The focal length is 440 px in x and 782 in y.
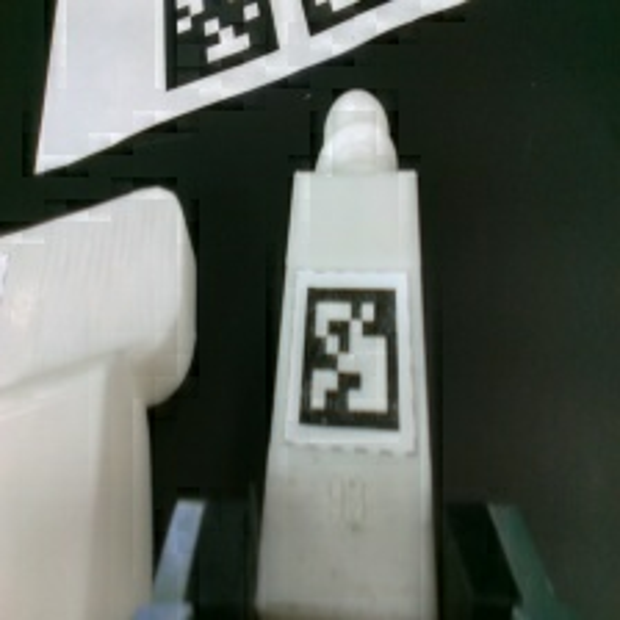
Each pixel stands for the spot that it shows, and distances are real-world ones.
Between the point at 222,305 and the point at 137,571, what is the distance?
54mm

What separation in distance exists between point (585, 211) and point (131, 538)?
0.14m

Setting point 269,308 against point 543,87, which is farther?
point 543,87

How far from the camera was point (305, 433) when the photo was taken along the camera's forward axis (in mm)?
87

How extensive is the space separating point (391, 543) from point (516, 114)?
12.1cm

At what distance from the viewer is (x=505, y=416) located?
0.382 ft

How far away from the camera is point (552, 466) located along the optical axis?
11.0cm

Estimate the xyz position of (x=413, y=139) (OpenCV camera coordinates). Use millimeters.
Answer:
(36, -34, 158)

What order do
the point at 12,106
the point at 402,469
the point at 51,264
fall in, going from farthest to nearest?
the point at 12,106, the point at 51,264, the point at 402,469

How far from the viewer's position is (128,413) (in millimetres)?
104

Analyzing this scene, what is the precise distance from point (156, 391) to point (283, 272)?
46 millimetres

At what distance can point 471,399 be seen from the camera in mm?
119

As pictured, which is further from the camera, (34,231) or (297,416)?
(34,231)

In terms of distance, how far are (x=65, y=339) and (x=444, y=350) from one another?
102 mm

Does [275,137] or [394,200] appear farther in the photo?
[275,137]

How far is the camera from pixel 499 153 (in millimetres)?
151

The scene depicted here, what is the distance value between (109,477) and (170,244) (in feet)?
0.14

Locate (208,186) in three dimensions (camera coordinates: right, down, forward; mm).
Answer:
(-39, -24, 161)

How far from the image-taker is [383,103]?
167 millimetres

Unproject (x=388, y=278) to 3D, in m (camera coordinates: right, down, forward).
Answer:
(0.015, -0.003, 0.087)

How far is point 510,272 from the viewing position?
13.3 centimetres

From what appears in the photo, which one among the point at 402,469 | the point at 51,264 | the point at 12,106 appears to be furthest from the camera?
the point at 12,106

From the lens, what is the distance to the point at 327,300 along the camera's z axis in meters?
0.09
